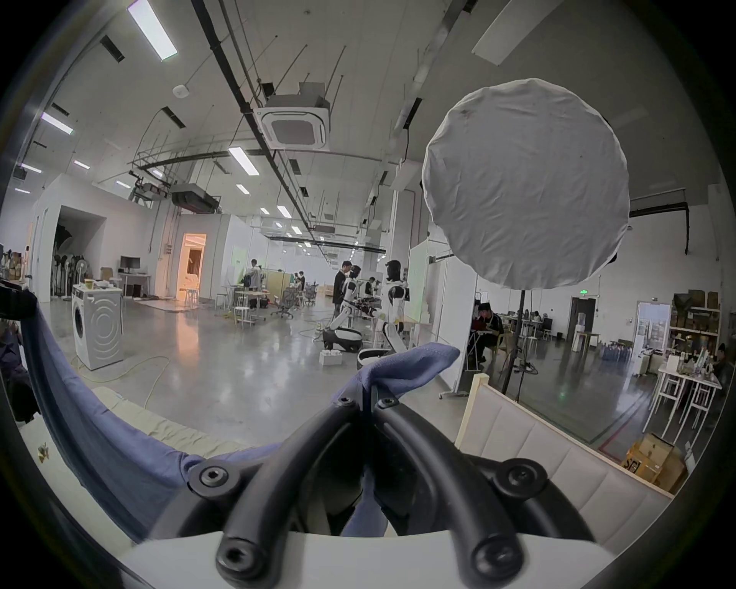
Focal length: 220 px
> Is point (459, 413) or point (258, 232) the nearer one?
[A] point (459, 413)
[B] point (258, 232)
[A] point (459, 413)
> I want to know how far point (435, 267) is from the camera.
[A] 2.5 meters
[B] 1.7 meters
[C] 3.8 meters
[C] 3.8 meters
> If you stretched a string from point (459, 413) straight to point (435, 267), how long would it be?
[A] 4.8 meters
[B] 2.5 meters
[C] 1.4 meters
[B] 2.5 meters
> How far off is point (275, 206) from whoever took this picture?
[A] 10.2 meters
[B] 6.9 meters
[B] 6.9 meters
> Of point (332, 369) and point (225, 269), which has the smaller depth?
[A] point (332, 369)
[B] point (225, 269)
[A] point (332, 369)
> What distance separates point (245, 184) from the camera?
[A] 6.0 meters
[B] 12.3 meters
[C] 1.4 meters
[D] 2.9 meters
[A] 6.0 meters
